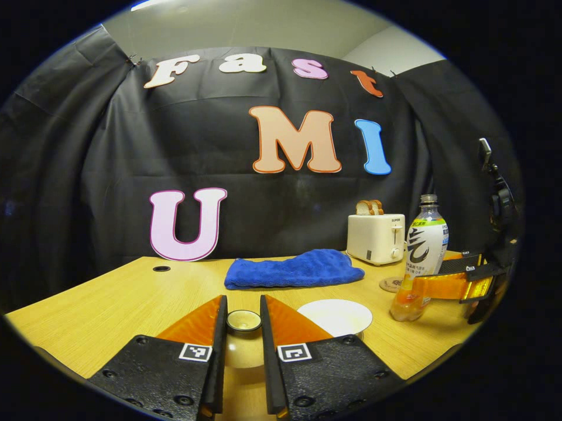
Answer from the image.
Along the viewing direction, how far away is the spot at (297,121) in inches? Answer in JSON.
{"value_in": 31.8}
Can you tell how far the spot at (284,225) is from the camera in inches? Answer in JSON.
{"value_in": 32.9}
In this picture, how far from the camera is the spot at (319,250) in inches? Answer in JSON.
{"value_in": 24.6}
